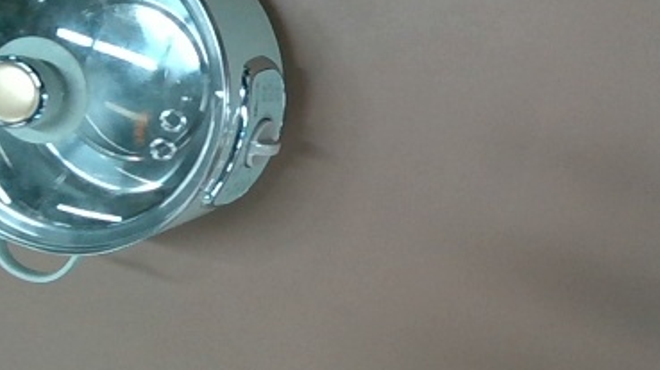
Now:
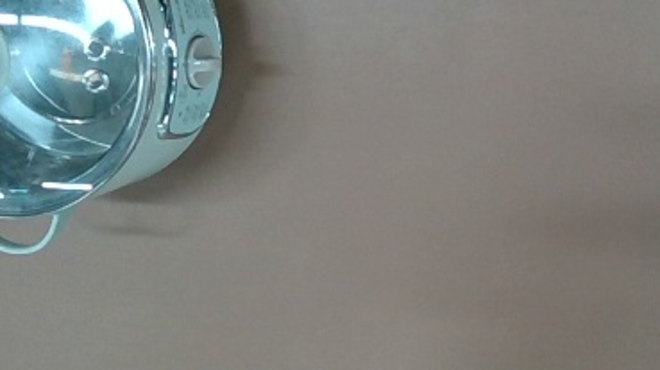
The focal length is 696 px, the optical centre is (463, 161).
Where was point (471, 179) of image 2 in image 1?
[478, 306]
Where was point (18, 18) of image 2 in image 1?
[94, 44]
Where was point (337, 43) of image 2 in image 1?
[387, 146]
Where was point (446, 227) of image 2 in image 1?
[441, 344]
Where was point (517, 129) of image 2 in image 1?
[535, 272]
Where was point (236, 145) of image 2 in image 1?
[262, 213]
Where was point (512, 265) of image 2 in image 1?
out of view
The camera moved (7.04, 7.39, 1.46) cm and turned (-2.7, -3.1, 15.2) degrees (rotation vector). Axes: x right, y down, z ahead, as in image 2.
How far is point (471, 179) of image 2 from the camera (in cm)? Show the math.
Same point in image 1: (478, 306)
Lens distortion: small
Corrected for the turn = (478, 306) rotated by (2.7, 3.1, -15.2) degrees = (548, 259)
Shift in y = 259 - 179 = 80 px
Pixels from centre = 259 - 161 = 98 px
Depth = (focal length * move down - pixels from centre * move ahead) / shift = (696 * 7.39 - 98 * 1.46) / 80 = (5143.44 - 143.08) / 80 = 5000.36 / 80 = 62.5 cm
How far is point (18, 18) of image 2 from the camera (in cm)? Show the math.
Same point in image 1: (94, 44)
Lens distortion: small
Corrected for the turn = (94, 44) rotated by (2.7, 3.1, -15.2) degrees = (117, 108)
Shift in x = 117 - 18 = 99 px
Pixels from centre = 117 - 463 = -346 px
Depth = (focal length * move right - pixels from centre * move ahead) / shift = (696 * 7.04 - (-346) * 1.46) / 99 = (4899.84 - (-505.16)) / 99 = 5405 / 99 = 54.6 cm
